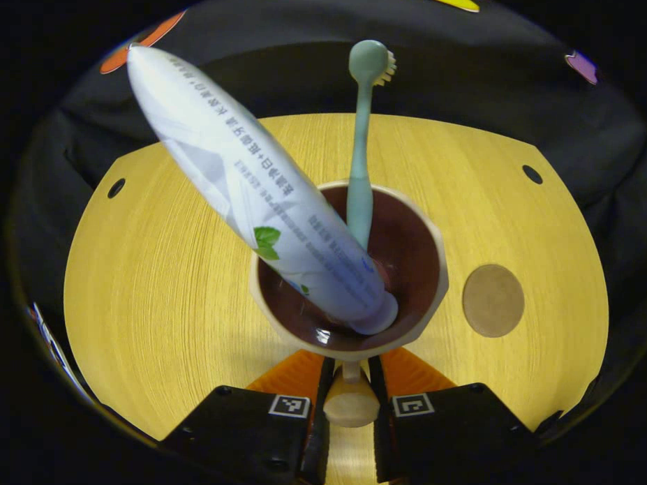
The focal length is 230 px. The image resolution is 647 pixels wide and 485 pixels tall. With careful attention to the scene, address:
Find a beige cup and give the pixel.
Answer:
(429,270)

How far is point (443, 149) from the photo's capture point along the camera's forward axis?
33.8 centimetres

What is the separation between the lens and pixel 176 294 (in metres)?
0.242

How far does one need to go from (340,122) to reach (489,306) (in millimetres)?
417

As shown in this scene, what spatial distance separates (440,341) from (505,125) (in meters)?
0.506

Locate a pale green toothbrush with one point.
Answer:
(360, 173)

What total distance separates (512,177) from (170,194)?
2.131 ft

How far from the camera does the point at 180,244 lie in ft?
0.905

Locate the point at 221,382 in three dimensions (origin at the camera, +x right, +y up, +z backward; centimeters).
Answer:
(-12.7, -18.0, -19.1)

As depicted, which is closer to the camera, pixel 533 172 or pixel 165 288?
pixel 165 288

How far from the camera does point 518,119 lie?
26.1cm

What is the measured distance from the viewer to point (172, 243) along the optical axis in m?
0.277

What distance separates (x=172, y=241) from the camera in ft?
0.915

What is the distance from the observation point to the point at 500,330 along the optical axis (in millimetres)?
190

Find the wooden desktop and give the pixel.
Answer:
(153, 270)

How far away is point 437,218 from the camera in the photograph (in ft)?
0.886

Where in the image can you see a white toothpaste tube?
(244, 180)

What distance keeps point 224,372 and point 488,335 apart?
1.040 ft

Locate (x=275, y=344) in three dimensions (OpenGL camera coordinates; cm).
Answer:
(-5.5, -12.3, -21.4)

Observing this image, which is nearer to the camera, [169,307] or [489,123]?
[169,307]

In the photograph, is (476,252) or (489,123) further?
(489,123)

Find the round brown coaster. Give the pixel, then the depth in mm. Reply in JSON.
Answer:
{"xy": [493, 300], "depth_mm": 211}
